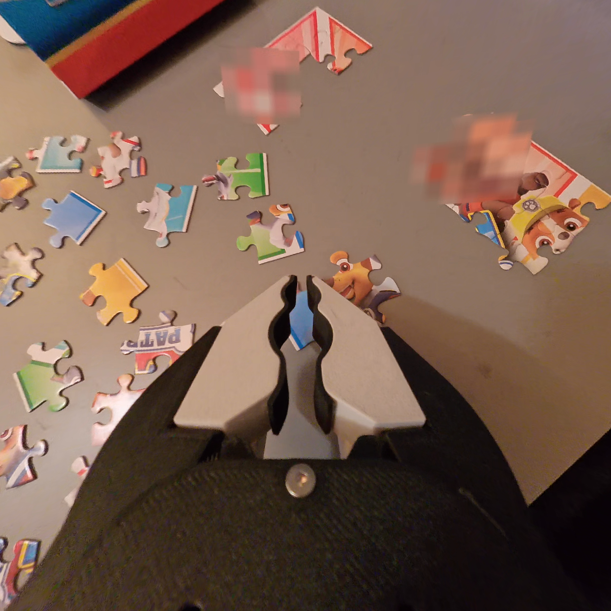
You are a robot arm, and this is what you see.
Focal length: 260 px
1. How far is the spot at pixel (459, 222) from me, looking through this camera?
Approx. 17.4 cm
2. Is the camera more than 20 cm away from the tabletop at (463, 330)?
No
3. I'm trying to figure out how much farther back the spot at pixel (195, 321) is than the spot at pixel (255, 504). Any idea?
Approx. 12.7 cm
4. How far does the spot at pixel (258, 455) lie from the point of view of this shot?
Approx. 15.1 cm
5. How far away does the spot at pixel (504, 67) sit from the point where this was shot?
Approx. 19.5 cm
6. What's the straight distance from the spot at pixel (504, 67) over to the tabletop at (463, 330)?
Approx. 20.7 cm
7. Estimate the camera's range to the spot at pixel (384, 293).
Approx. 16.8 cm
